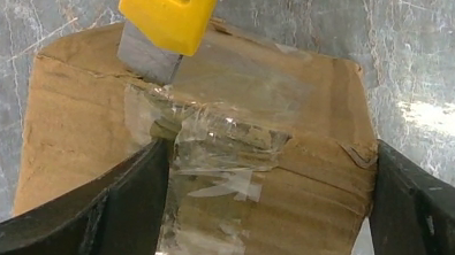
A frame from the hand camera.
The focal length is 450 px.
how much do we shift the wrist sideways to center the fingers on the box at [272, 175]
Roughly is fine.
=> Right 2mm.
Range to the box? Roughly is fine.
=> 133mm.
